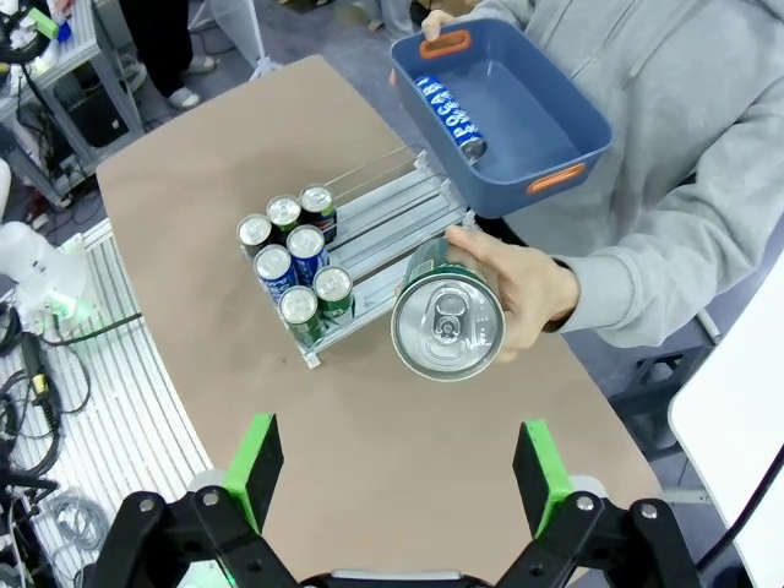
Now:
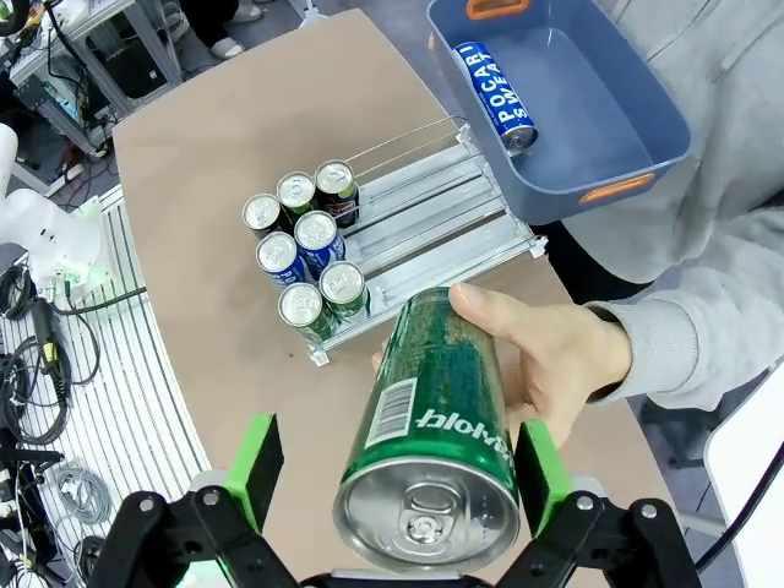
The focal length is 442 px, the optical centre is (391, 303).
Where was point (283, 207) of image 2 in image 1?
[273, 225]
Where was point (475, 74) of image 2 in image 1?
[432, 101]
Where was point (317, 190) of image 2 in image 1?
[302, 210]
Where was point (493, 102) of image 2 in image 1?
[448, 122]
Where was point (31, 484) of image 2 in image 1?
[26, 517]
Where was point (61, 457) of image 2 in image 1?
[56, 486]
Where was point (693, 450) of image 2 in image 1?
[663, 441]
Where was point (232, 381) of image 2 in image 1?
[230, 389]
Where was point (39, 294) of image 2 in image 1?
[26, 329]
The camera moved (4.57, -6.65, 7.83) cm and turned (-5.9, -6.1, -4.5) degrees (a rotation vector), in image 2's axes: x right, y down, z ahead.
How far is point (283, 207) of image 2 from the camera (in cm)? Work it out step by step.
Same point in image 1: (273, 225)
Lens distortion: small
Without the rotation = (273, 225) rotated by (5.9, 6.1, 4.5) degrees = (328, 172)
Disparity in x = 328 - 283 = 45 px
Pixels from centre = 328 - 391 = -63 px
Depth = (focal length * move right - pixels from centre * move ahead) / disparity = (442 * 4.57 - (-63) * 7.83) / 45 = (2019.94 - (-493.29)) / 45 = 2513.23 / 45 = 55.8 cm
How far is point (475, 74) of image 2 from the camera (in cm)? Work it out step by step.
Same point in image 1: (432, 101)
Lens distortion: too large to triangulate
Estimated depth ≈ 41.4 cm
